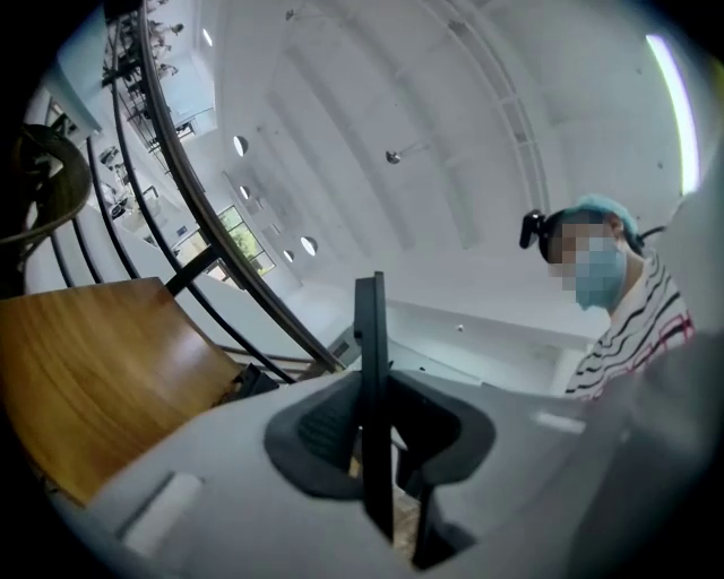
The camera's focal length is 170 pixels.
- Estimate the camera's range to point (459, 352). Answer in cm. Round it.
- 337 centimeters or so.
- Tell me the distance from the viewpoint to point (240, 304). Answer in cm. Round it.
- Roughly 178 centimeters.
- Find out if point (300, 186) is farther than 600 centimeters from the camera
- No
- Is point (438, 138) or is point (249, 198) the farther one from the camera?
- point (249, 198)
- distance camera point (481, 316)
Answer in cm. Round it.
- Somewhere near 164 centimeters.
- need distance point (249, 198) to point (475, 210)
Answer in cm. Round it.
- I'd say 650 centimeters.
